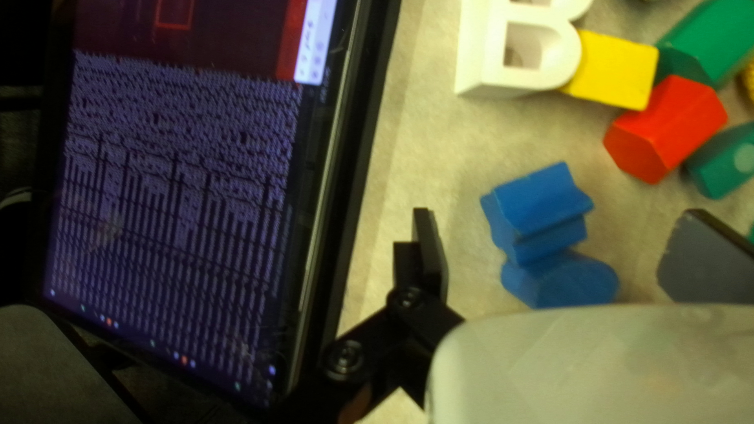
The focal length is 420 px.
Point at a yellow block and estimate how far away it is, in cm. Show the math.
Position in the image: (616, 71)
Edges: (602, 102), (617, 37)
Size in pixels = √((617 - 602)² + (102 - 37)²) = 67 px
True size ≈ 3.0 cm
Distance from the camera = focal length · true size / size in pixels = 420 · 3.0 / 67 = 18.8 cm
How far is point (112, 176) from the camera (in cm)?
25.9
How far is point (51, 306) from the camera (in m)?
0.284
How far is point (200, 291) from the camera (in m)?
0.233
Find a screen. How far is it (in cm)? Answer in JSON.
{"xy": [180, 220], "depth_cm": 23.8}
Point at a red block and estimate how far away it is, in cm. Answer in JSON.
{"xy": [668, 130], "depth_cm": 20.5}
